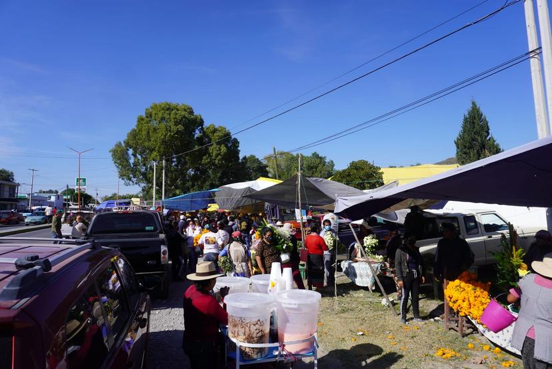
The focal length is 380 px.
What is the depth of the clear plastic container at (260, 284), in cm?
472.7
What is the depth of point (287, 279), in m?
4.37
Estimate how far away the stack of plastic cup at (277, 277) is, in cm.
440.2
